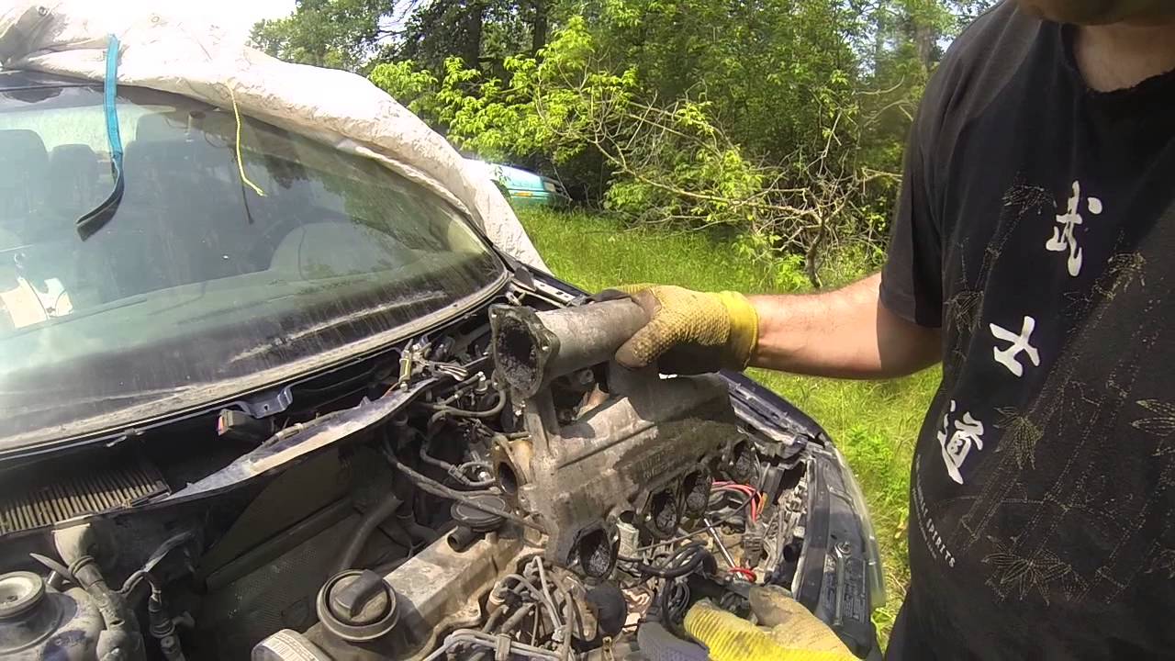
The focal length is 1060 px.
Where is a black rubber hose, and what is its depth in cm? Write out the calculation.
Pixel: (367, 531)
Edge pixels: (336, 573), (394, 493)
Size in pixels = √((394 − 336)² + (573 − 493)²) = 99 px
True size ≈ 10.5 cm
Distance = focal length × true size ÷ size in pixels = 1060 × 10.5 ÷ 99 = 112.4 cm
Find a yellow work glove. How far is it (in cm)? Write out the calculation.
Pixel: (768, 636)
Edge pixels: (685, 622), (856, 657)
Size in pixels = √((856 − 685)² + (657 − 622)²) = 175 px
True size ≈ 14.7 cm
Distance = focal length × true size ÷ size in pixels = 1060 × 14.7 ÷ 175 = 89.0 cm
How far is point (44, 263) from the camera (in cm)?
106.8
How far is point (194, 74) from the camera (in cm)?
133.1
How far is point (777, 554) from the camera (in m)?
1.100
